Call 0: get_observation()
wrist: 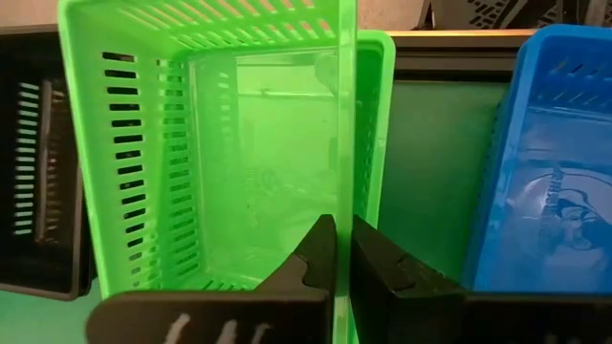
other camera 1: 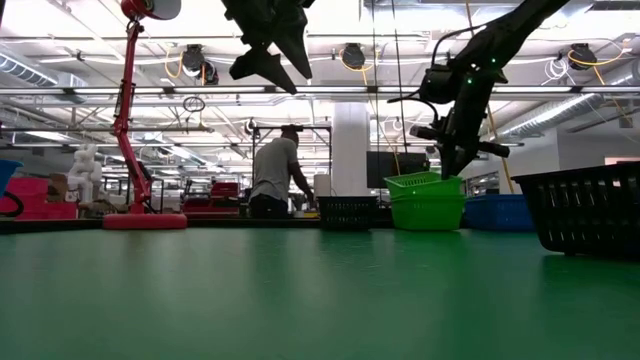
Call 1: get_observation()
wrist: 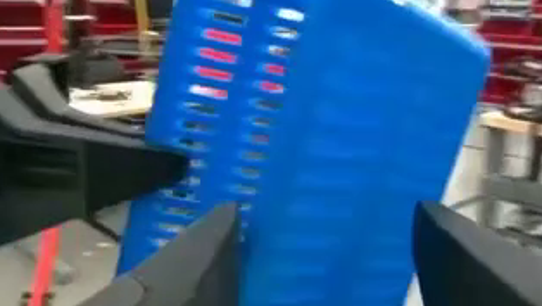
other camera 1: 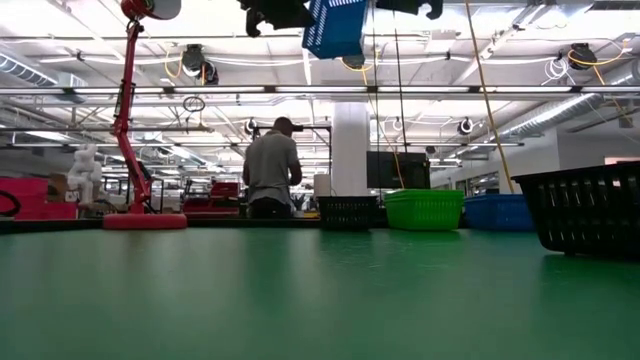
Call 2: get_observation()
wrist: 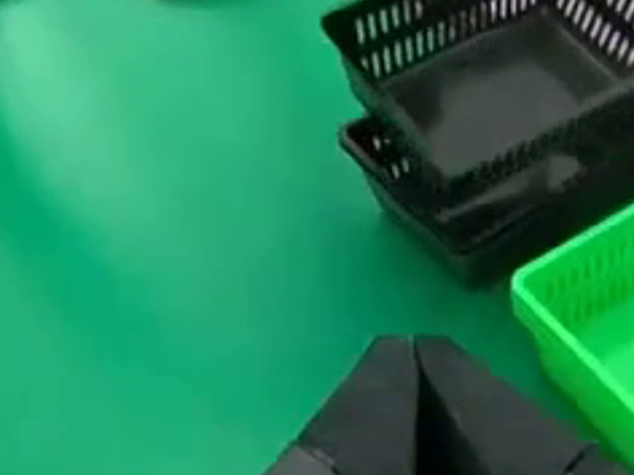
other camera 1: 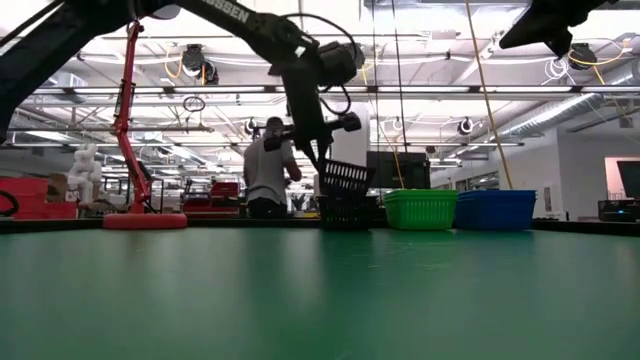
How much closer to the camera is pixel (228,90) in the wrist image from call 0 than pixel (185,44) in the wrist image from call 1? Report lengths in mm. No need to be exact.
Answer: 29 mm
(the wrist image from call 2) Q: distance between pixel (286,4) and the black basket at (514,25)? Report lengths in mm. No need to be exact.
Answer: 232 mm
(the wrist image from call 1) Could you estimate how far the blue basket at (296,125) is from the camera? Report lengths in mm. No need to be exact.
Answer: 118 mm
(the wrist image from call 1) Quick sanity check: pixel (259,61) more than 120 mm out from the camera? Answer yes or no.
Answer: yes
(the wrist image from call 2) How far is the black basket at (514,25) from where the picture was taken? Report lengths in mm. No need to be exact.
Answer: 488 mm
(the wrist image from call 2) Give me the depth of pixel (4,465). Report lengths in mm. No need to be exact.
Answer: 438 mm
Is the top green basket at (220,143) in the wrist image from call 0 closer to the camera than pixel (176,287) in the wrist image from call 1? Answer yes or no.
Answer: no
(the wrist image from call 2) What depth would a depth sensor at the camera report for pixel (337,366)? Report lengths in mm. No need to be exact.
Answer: 446 mm
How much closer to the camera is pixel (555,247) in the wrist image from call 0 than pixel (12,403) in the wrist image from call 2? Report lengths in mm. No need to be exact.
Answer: 290 mm
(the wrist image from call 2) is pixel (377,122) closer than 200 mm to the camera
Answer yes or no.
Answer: no
